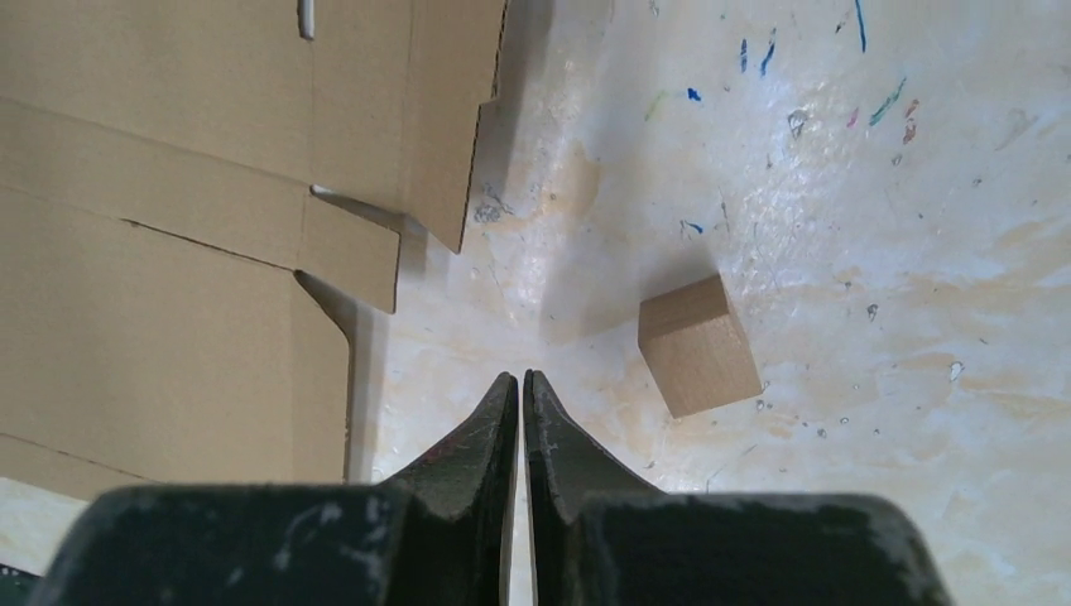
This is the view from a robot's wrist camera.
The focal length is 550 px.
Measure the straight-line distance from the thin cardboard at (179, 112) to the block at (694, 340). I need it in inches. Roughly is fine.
6
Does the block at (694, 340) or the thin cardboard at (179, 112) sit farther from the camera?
thin cardboard
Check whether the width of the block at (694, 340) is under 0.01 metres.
No.
